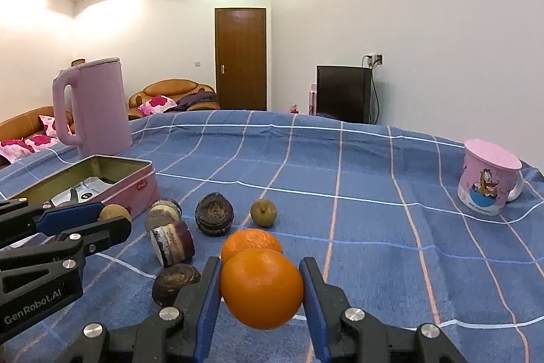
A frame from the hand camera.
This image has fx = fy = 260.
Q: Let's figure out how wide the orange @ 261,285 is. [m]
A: 0.033 m
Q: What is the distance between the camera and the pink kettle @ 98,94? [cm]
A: 43.6 cm
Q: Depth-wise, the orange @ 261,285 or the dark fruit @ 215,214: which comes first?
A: The orange
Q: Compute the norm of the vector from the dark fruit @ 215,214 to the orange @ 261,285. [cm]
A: 15.6 cm
